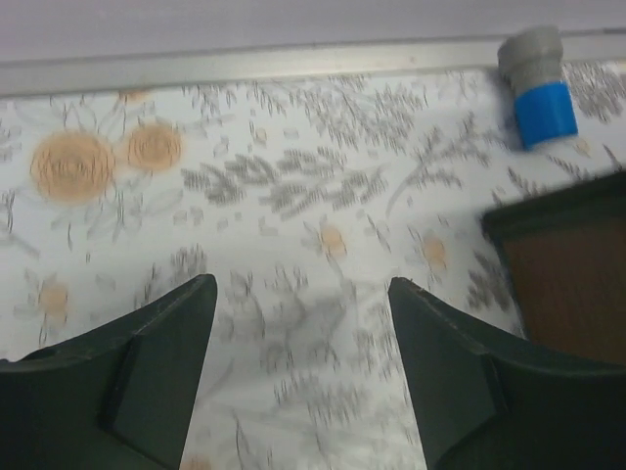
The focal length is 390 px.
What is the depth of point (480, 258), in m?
0.216
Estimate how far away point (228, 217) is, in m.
0.200
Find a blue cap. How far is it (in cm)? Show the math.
Location: (544, 108)
Endpoints: (537, 87), (552, 139)
Apparent size = √((552 − 537)² + (139 − 87)²) = 54 px
True size ≈ 3.1 cm
Distance from the camera = focal length × true size / apparent size = 390 × 3.1 / 54 = 22.4 cm
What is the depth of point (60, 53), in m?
0.210
